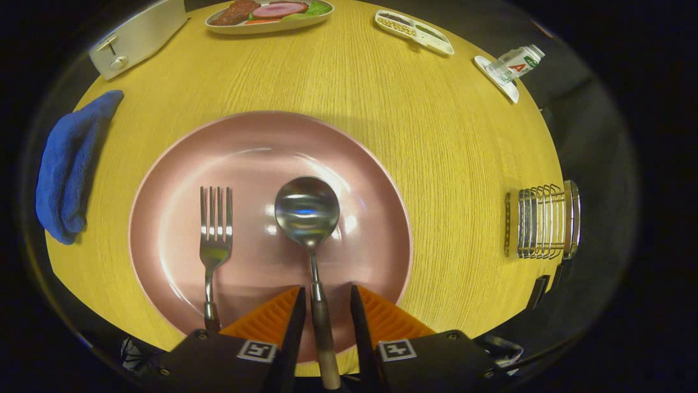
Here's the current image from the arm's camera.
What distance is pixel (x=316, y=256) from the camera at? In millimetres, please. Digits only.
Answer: 137
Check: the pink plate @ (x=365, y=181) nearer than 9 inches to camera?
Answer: Yes
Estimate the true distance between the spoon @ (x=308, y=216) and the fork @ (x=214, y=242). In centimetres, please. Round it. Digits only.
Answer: 8
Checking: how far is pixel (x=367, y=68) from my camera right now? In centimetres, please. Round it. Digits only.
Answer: 21
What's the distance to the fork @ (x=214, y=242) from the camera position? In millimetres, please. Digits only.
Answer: 127
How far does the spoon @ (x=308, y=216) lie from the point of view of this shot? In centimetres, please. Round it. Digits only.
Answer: 13
